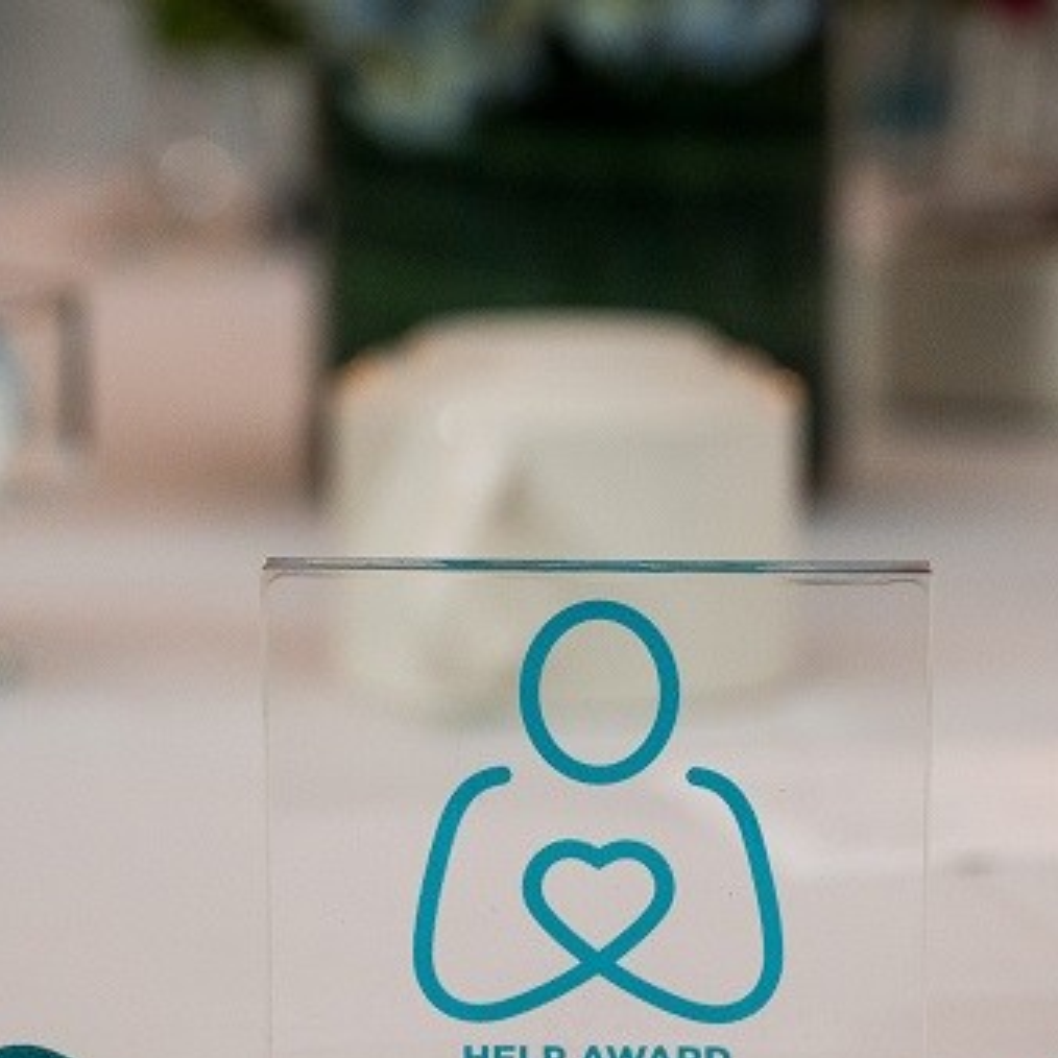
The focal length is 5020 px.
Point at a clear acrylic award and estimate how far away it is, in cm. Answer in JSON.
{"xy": [596, 846], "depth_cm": 59.2}
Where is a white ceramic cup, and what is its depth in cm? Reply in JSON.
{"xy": [564, 489], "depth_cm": 87.1}
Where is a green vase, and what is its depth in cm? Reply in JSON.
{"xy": [602, 211], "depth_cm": 106.0}
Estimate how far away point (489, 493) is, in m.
0.861
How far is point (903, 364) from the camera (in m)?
1.306
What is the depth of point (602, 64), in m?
1.040
